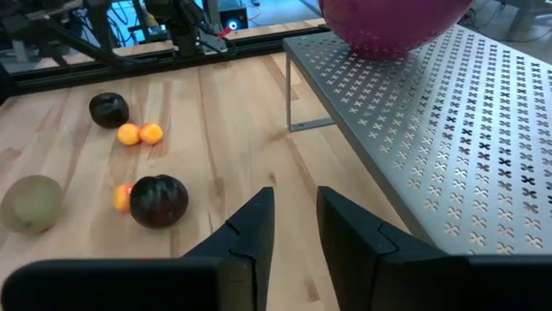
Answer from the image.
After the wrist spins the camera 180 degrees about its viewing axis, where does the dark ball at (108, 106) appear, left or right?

right

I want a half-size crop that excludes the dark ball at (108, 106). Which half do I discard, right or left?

left

